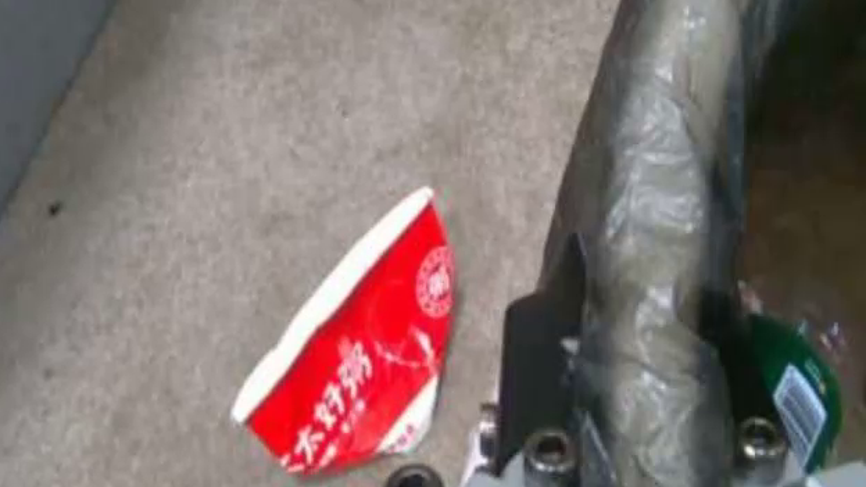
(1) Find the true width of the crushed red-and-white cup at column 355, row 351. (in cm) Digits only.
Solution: 10.0
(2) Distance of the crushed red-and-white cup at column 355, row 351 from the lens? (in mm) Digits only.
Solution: 446
